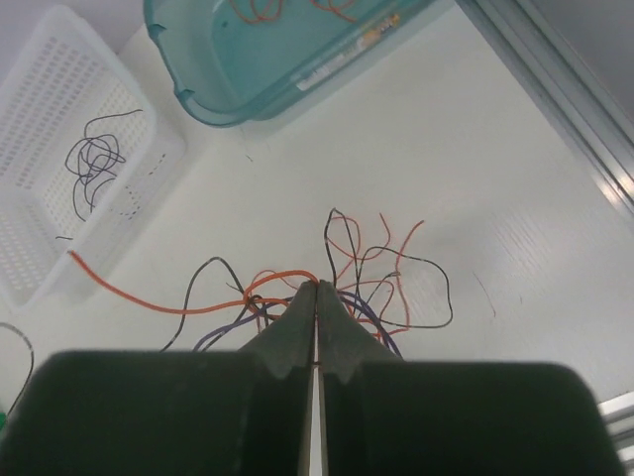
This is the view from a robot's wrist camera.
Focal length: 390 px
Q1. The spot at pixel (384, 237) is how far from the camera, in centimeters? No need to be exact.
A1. 44 centimeters

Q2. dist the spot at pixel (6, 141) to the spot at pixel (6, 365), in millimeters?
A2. 400 millimeters

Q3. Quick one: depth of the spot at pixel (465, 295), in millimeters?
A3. 402 millimeters

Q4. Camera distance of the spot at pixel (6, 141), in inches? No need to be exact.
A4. 23 inches

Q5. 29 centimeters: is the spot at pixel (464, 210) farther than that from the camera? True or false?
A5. true

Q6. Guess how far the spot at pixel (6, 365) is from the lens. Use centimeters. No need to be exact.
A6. 69 centimeters

